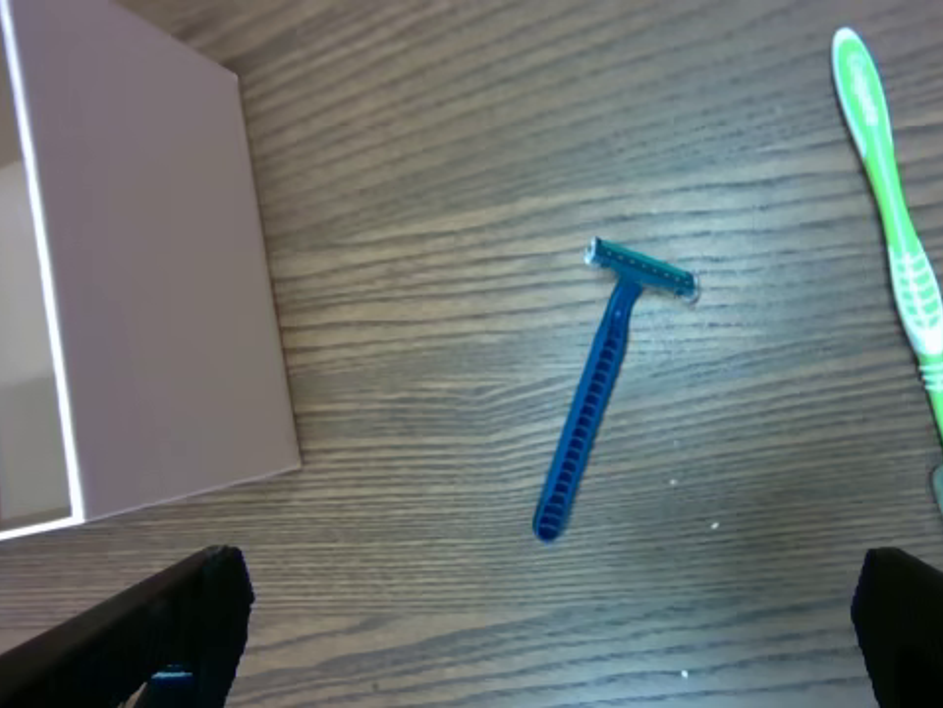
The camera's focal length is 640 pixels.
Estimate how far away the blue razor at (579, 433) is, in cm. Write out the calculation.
Physical size ≈ 11.5 cm
Edge pixels: (539, 537), (648, 258)
Size in pixels = √((648 - 539)² + (537 - 258)²) = 300 px
Depth = focal length · physical size / size in pixels = 640 · 11.5 / 300 = 24.5 cm
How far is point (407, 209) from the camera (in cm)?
27.4
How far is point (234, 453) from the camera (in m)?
0.245
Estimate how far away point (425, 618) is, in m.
0.266
